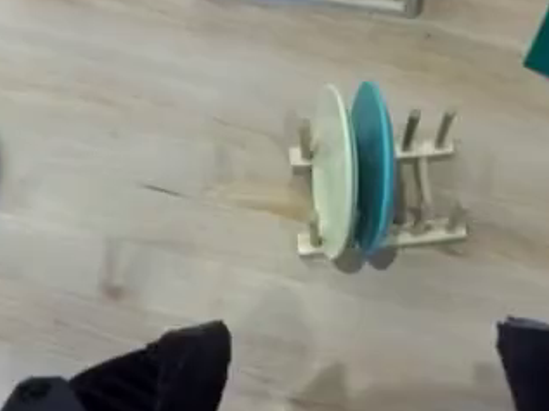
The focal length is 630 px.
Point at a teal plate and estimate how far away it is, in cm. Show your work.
Location: (373, 125)
Edge pixels: (372, 82), (377, 250)
Apparent span = √((377 − 372)² + (250 − 82)²) = 168 px
True span ≈ 10.6 cm
Distance from the camera = focal length × true span ÷ apparent span = 630 × 10.6 ÷ 168 = 39.8 cm
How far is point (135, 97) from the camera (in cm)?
49.5
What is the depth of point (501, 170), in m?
0.50
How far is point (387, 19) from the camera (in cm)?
52.0
